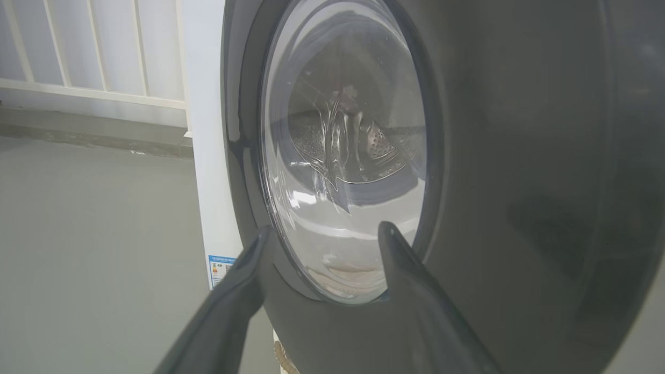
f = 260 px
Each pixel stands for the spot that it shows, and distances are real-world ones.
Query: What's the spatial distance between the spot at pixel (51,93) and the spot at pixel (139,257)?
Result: ~1175 millimetres
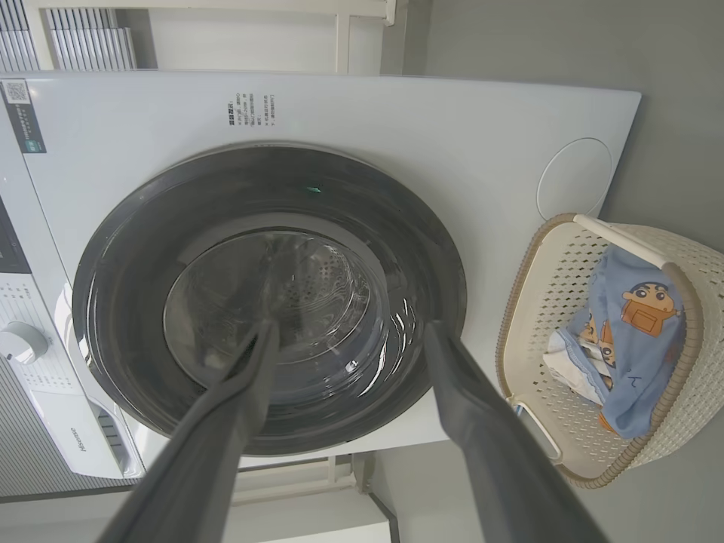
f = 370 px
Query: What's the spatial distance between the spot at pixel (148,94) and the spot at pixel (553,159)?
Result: ~454 millimetres
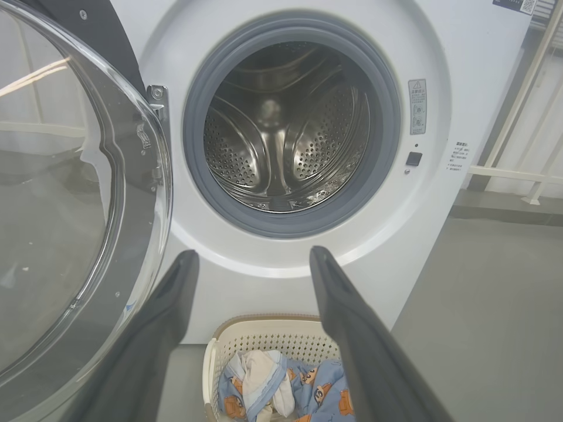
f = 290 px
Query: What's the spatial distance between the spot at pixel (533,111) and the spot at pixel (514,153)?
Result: ~207 millimetres
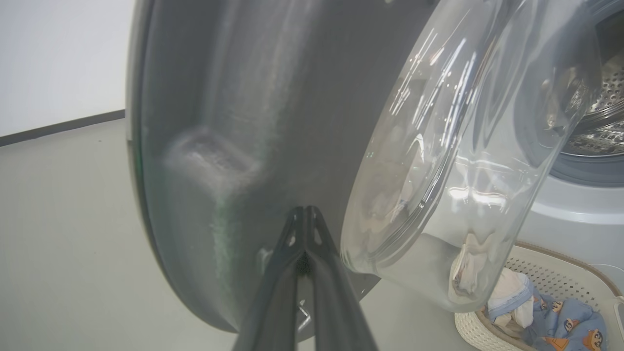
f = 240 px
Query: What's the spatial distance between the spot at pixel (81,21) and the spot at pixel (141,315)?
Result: ~1304 millimetres
